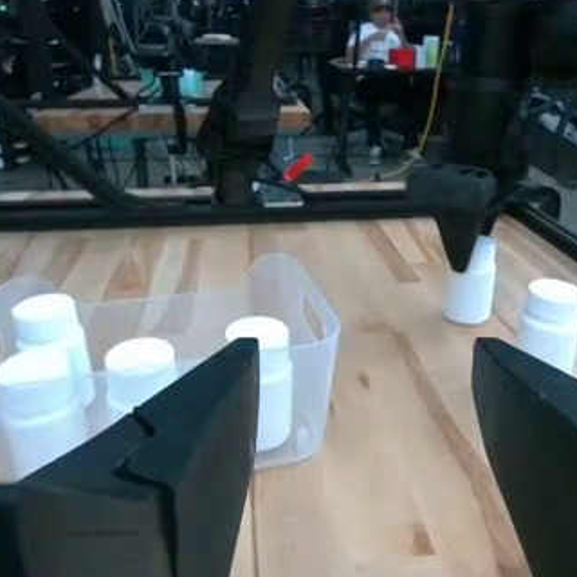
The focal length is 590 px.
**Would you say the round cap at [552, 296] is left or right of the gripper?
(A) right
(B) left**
A

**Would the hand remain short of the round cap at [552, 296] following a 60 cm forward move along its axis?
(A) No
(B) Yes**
A

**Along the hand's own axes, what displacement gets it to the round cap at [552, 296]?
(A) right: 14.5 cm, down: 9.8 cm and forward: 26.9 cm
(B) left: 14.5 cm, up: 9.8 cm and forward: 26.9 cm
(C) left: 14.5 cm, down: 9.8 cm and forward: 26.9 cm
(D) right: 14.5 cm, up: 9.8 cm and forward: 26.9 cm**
A

